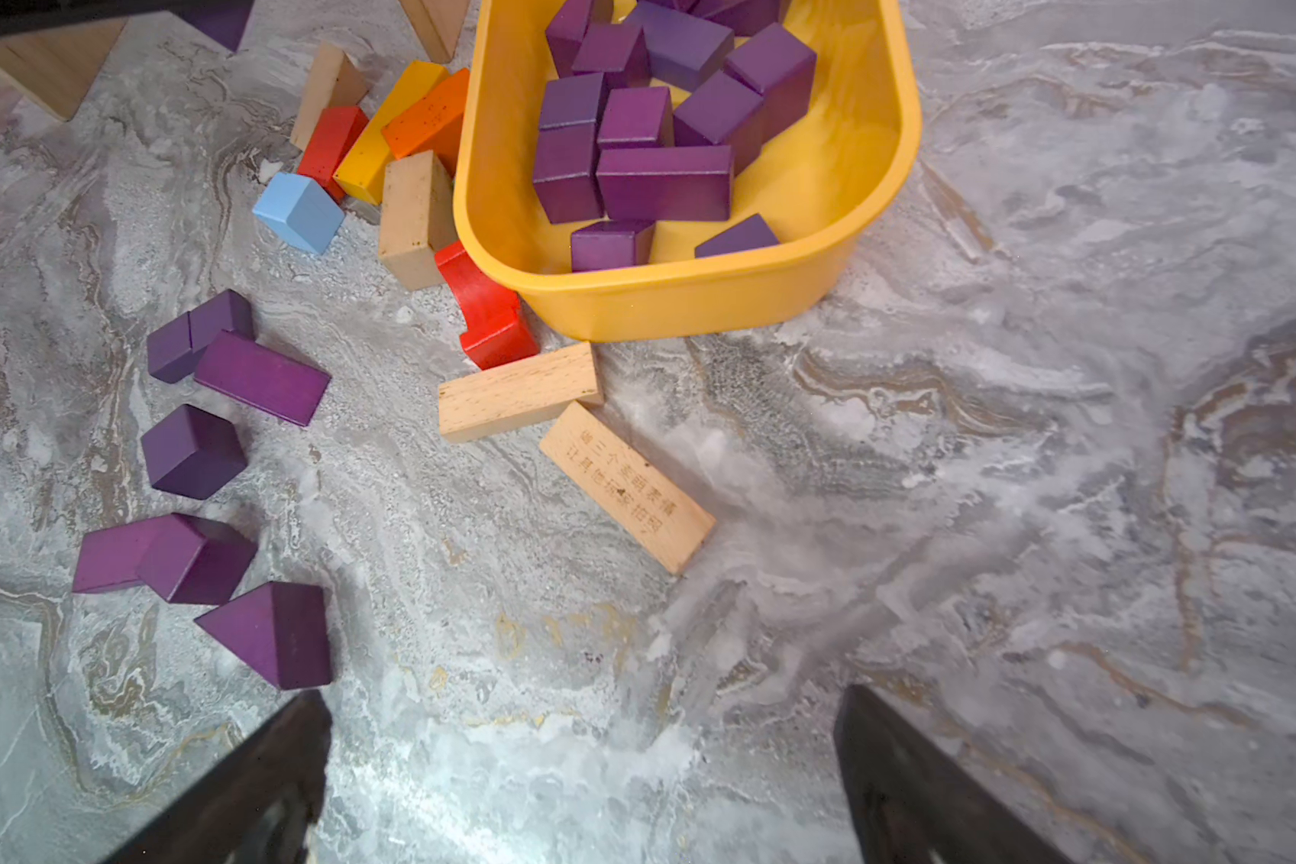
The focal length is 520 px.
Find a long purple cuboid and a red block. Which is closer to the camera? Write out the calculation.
Long purple cuboid: pixel (245, 370), depth ≈ 27.3 cm
Red block: pixel (499, 342), depth ≈ 23.0 cm
Depths: 23.0 < 27.3
Answer: red block
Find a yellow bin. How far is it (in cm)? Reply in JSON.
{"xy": [825, 179], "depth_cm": 23.1}
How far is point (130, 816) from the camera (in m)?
0.230
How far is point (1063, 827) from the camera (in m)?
0.150
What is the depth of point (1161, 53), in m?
0.215
